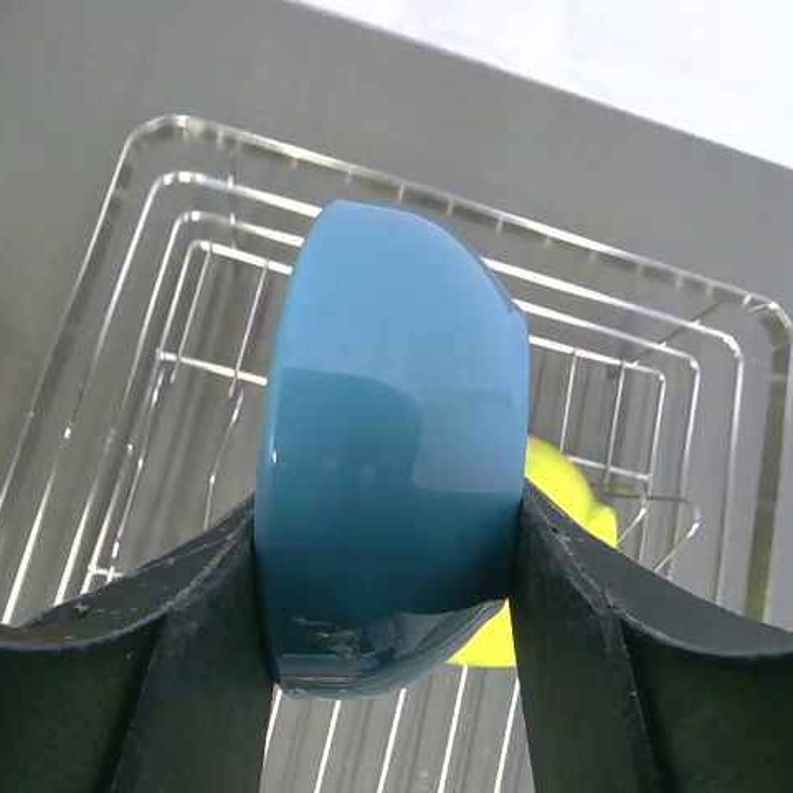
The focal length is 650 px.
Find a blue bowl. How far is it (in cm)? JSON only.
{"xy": [390, 466], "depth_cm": 10.7}
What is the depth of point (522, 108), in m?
0.420
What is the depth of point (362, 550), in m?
0.107
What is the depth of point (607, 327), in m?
0.402
